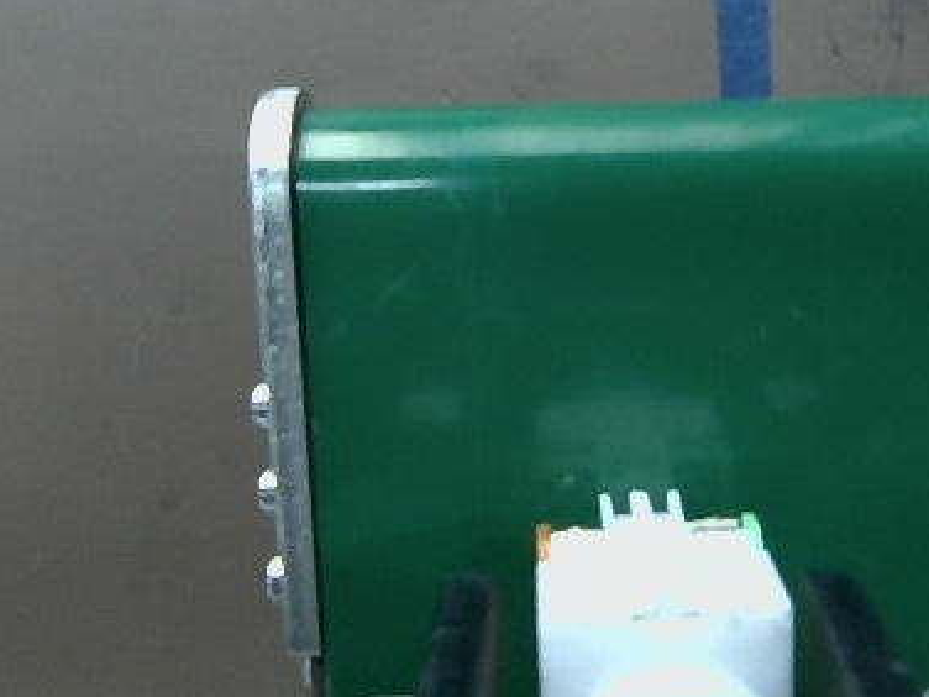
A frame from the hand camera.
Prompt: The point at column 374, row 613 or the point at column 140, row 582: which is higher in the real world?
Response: the point at column 374, row 613

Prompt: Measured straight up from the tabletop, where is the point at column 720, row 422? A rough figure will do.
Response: 70 mm

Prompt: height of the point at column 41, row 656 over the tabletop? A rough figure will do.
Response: 0 mm

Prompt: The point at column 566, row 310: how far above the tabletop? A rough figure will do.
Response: 70 mm

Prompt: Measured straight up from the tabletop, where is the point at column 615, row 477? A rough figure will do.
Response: 70 mm

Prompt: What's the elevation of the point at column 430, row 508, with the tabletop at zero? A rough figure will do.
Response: 70 mm

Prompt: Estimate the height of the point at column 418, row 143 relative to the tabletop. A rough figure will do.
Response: 67 mm

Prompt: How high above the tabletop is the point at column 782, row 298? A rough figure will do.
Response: 70 mm

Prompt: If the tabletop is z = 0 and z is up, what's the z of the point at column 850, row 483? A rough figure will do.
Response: 70 mm

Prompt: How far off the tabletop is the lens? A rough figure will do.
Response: 225 mm

